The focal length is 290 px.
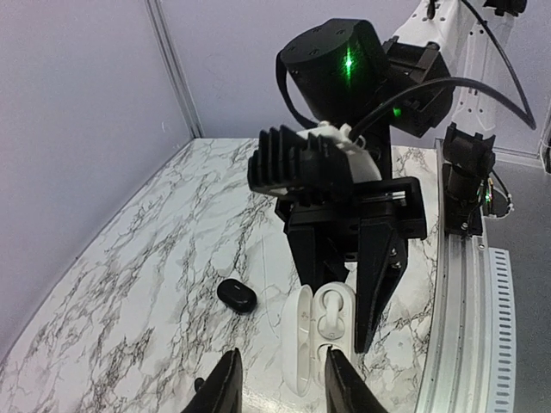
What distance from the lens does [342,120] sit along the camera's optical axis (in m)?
0.203

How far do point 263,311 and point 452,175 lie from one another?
0.386 meters

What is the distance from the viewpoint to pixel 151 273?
1.599 feet

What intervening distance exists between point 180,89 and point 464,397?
0.978 m

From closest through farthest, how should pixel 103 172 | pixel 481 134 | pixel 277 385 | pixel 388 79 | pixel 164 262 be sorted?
pixel 388 79 → pixel 277 385 → pixel 481 134 → pixel 164 262 → pixel 103 172

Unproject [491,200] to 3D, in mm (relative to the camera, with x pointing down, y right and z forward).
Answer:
(-22, 400, 454)

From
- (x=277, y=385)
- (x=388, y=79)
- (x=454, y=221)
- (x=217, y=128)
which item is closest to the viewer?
(x=388, y=79)

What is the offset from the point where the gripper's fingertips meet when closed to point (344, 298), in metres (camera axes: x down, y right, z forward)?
(-0.006, 0.034, 0.059)

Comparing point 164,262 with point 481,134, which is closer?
point 481,134

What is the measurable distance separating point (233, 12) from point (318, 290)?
2.373 feet

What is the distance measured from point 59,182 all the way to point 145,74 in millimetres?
383

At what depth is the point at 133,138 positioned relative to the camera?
27.77 inches

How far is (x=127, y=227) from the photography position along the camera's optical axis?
604 millimetres

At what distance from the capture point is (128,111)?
0.675 metres

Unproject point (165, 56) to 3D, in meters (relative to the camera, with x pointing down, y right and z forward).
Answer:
(-0.467, -0.345, 0.739)

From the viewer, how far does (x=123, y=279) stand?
0.487 metres

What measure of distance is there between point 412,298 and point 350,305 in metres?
0.261

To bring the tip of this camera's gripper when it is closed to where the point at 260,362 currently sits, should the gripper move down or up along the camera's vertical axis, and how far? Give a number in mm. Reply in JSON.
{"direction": "down", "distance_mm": 139}

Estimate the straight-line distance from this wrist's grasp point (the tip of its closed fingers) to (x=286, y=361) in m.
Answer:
0.055

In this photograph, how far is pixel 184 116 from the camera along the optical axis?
0.868 m

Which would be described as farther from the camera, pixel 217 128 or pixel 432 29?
pixel 217 128

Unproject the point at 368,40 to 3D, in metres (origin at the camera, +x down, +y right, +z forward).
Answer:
(-0.114, 0.058, 0.163)

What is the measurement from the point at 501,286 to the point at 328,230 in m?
0.341

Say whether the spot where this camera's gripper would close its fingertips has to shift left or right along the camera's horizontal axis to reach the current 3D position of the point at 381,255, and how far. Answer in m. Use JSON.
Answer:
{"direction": "right", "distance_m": 0.055}

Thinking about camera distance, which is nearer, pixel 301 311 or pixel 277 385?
pixel 301 311

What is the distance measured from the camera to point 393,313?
13.79 inches

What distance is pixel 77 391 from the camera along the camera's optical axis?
0.323m
